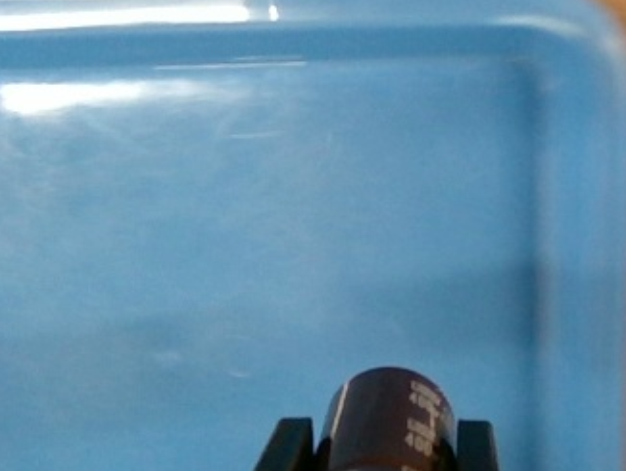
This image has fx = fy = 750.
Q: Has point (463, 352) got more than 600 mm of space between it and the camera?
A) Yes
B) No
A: B
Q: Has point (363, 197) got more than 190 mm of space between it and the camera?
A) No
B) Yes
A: B
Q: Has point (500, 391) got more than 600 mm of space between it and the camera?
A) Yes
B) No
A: B
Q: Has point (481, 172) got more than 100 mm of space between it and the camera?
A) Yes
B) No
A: A
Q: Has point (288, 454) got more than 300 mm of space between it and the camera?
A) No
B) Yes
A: A
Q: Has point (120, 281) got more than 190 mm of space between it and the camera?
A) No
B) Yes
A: B
